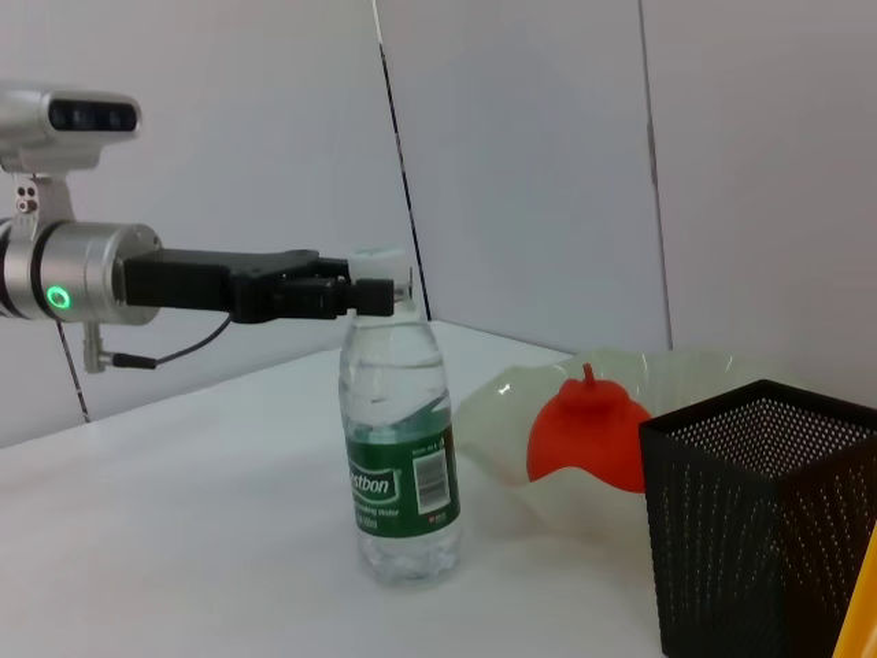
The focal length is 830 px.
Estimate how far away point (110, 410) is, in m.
0.871
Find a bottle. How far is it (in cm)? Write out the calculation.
Pixel: (393, 396)
Opposite edges: (381, 250), (411, 581)
Apparent span = √((411 − 381)² + (581 − 250)²) = 332 px
Actual span ≈ 18.2 cm
Depth = focal length × actual span ÷ apparent span = 830 × 18.2 ÷ 332 = 45.5 cm
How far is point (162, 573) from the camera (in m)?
0.517
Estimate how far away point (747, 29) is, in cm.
53.8
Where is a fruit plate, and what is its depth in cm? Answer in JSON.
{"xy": [570, 501], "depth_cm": 44.4}
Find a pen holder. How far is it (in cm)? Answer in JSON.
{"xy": [729, 492], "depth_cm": 30.0}
